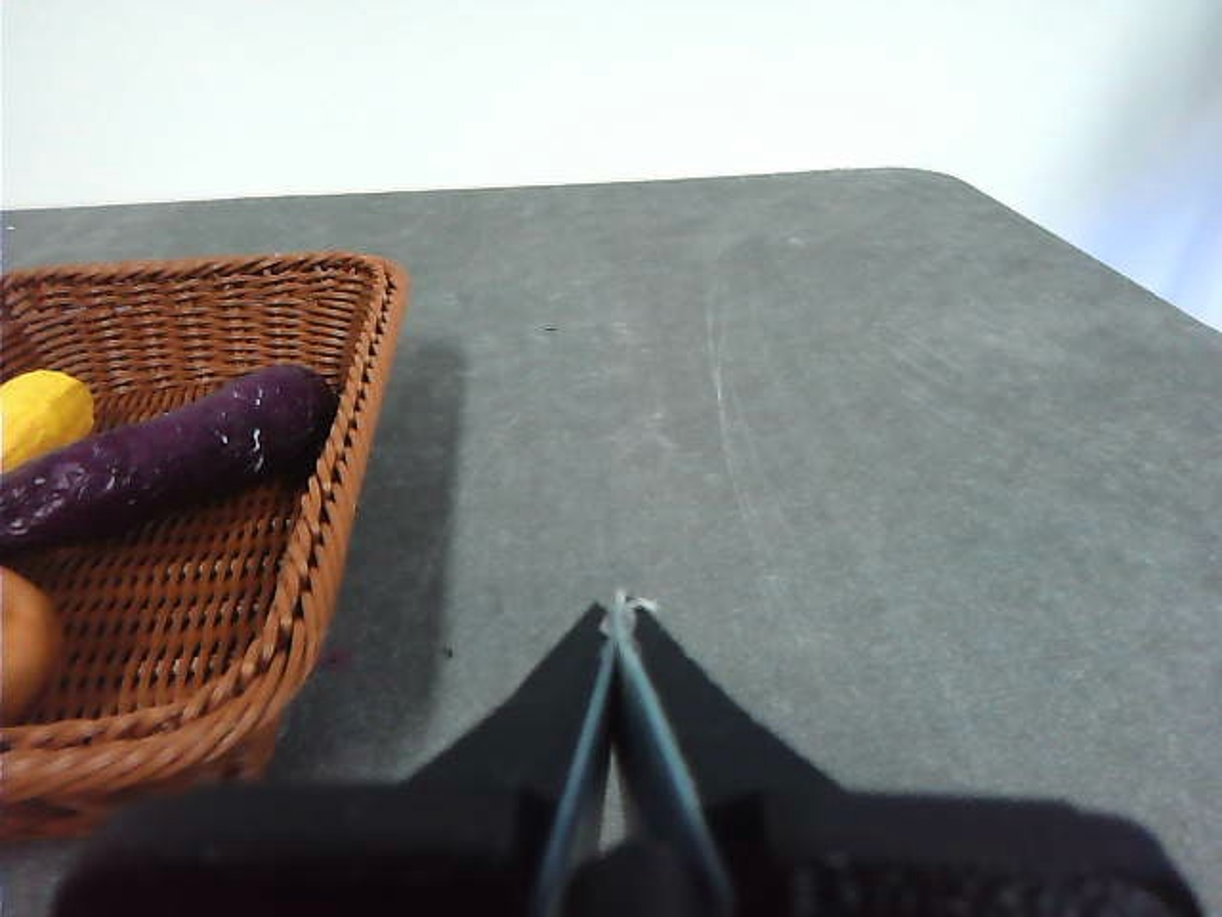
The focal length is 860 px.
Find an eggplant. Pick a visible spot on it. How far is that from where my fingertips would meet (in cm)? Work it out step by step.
Where the fingertips would meet: pixel (625, 622), depth ≈ 13.4 cm
Eggplant: pixel (260, 428), depth ≈ 31.2 cm
Ahead = object depth − fingertip depth = 31.2 − 13.4 = 17.8 cm
Right of the fingertips ≈ -13.2 cm
Down from the fingertips ≈ -3.6 cm
Straight-line distance = √(ahead² + right² + down²) = √(17.8² + (-13.2)² + (-3.6)²) = 22.5 cm
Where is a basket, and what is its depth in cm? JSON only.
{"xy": [197, 616], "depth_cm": 28.1}
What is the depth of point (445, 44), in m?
0.650
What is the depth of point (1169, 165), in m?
0.780
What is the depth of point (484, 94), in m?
0.673
